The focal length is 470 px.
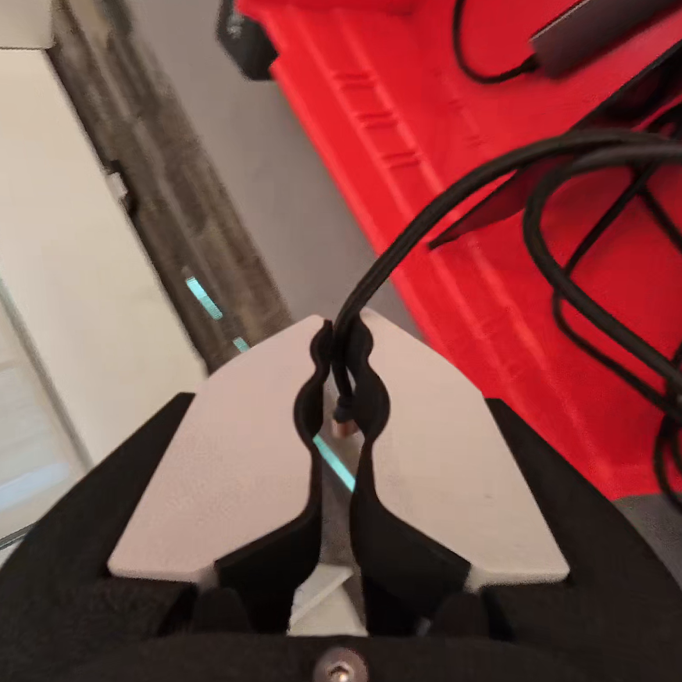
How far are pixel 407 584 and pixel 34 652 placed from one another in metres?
0.05

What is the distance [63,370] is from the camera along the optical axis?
2.33m

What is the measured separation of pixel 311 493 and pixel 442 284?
162 mm

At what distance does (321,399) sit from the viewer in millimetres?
102

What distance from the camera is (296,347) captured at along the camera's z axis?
0.361ft

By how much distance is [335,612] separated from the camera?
237.6 cm

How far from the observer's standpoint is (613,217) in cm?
20.9

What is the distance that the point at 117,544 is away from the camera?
6.6 centimetres

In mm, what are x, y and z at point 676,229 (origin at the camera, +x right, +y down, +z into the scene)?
(144, -47, 201)

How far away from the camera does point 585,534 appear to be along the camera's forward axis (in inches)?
2.68

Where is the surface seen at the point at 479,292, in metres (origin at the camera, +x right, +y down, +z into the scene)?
(0.067, -0.023, 0.225)

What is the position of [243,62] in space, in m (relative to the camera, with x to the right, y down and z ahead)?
(-0.061, -0.175, 0.301)

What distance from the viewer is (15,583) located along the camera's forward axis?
6.1cm

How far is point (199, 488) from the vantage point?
0.07m
